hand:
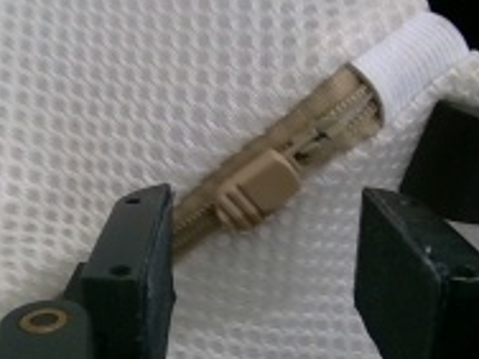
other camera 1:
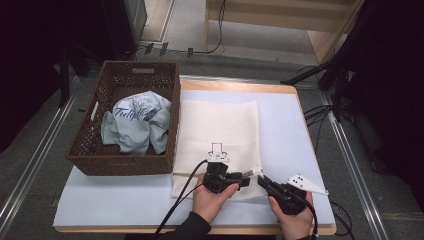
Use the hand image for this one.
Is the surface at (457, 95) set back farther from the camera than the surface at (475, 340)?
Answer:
Yes
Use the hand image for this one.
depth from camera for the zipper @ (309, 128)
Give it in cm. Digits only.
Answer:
10.8
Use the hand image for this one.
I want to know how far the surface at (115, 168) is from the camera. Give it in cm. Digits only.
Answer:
11.4
